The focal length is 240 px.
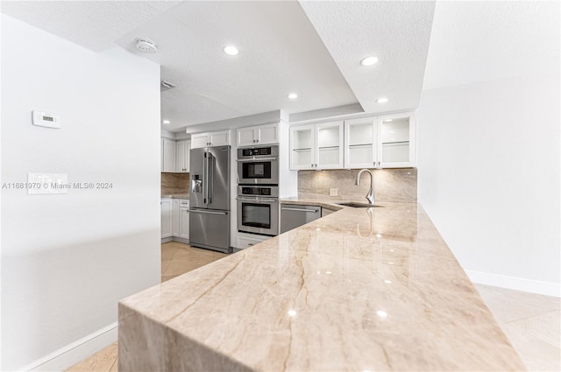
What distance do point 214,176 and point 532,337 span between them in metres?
4.07

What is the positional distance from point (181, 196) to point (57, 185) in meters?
3.16

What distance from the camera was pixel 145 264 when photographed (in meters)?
2.02

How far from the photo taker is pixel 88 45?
1.62m

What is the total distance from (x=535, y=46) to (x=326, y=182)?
2.54 m

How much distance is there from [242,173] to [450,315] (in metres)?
3.63

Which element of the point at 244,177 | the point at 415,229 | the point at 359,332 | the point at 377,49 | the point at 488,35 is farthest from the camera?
the point at 244,177

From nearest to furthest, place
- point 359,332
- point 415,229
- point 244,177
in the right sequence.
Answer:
point 359,332 < point 415,229 < point 244,177

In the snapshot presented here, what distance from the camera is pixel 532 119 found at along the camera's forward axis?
8.46 ft

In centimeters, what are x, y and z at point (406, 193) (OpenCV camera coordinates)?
(168, 9, 319)

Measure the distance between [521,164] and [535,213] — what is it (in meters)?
0.53

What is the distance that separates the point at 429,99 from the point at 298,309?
343 cm

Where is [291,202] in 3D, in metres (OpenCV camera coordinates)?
(0.16, 0.24, 3.39)

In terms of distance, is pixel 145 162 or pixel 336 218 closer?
pixel 336 218

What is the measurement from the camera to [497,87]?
2717mm

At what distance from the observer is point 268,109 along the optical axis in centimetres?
356

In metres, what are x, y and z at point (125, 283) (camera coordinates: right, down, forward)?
(-1.22, 0.77, 1.88)

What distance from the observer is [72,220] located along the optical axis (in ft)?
5.24

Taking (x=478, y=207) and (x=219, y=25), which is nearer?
(x=219, y=25)

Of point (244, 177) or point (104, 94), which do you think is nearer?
point (104, 94)

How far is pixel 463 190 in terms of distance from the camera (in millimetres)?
2873

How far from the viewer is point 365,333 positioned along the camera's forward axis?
15.0 inches

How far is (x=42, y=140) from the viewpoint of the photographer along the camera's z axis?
4.82ft
